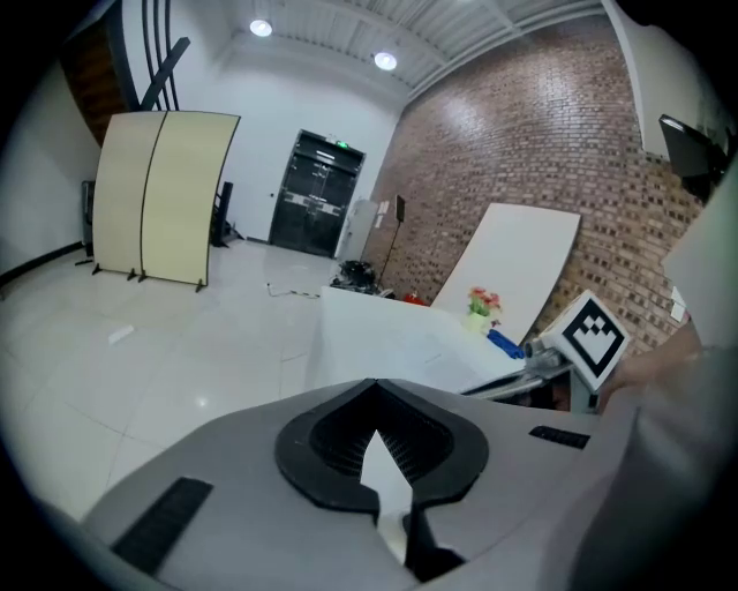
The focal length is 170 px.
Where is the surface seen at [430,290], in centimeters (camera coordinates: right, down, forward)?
(74.4, -4.1, 217.3)

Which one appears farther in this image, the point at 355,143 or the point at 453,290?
the point at 355,143

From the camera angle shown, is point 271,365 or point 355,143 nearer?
point 271,365

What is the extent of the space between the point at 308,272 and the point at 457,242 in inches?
102.42

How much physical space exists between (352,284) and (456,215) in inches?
75.94

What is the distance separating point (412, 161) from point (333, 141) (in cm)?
243.9

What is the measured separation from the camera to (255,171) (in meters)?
3.381

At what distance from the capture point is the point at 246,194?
3.529 meters

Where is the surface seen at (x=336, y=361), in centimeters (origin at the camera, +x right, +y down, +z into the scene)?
(-6.4, 11.9, 28.9)

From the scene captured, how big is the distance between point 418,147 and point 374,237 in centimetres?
218.6

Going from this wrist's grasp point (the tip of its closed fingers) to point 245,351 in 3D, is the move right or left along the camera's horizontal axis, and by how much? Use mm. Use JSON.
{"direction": "left", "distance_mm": 941}

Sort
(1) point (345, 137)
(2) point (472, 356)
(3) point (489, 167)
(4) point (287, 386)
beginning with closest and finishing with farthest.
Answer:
(2) point (472, 356) < (4) point (287, 386) < (3) point (489, 167) < (1) point (345, 137)

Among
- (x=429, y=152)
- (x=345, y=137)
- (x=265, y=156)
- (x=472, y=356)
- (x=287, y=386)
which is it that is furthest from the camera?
(x=345, y=137)

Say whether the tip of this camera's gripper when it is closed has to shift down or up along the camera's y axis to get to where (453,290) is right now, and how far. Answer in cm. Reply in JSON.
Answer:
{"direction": "up", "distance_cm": 8.3}

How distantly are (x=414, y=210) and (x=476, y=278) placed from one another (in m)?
1.870

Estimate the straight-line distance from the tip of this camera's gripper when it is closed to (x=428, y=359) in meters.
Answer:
0.314

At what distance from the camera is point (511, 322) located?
102.9cm

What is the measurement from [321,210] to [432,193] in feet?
10.978

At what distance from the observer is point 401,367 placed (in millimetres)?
327

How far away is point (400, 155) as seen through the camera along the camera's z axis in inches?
138.21

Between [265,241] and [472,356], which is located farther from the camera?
[265,241]

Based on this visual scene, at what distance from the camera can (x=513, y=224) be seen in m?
1.219

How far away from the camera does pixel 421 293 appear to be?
7.580 feet

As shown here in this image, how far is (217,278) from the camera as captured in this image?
1.785 meters

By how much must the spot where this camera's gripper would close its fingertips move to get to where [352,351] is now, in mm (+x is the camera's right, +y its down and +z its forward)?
(-48, 60, 221)

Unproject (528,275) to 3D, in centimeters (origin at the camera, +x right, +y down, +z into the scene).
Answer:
(113.5, -13.3, 101.8)

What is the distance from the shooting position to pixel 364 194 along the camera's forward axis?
4.743 m
